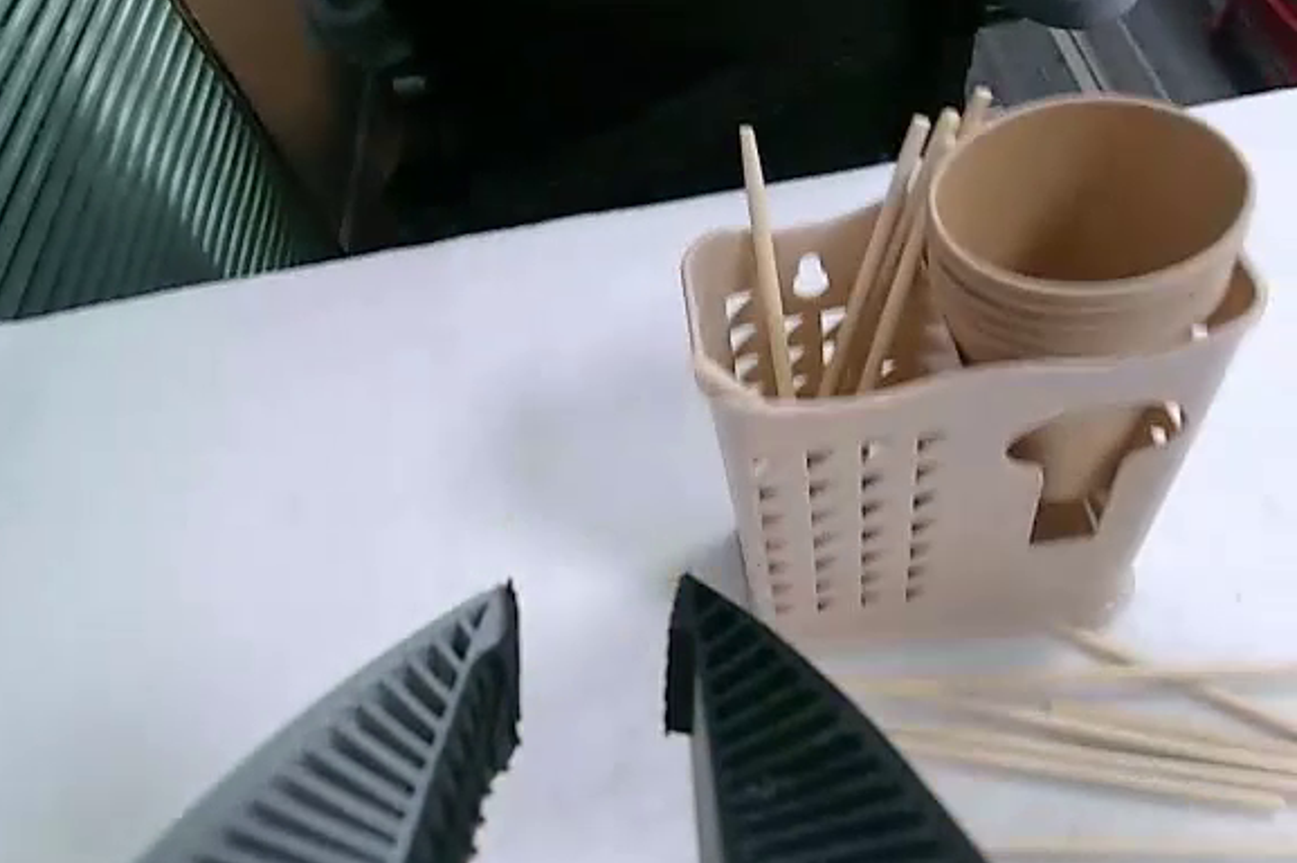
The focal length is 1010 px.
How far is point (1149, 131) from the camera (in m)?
0.275
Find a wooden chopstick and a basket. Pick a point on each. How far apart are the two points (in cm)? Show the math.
Wooden chopstick: pixel (765, 264), depth ≈ 31.0 cm
Basket: pixel (895, 518), depth ≈ 31.4 cm
Offset in the image plane ≈ 8.8 cm
Depth offset = 31.4 - 31.0 = 0.4 cm
Distance = √(offset in the image plane² + depth offset²) = √(8.8² + 0.4²) = 8.8 cm
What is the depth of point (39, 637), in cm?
47.1
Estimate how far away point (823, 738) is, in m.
0.101
